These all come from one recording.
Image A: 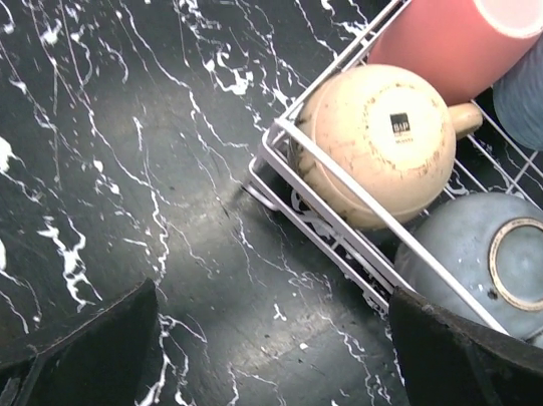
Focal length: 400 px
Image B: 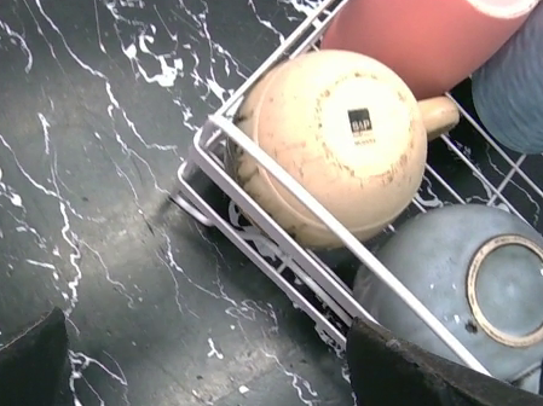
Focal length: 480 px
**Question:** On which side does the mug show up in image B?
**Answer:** right

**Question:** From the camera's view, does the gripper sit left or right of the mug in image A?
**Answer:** left

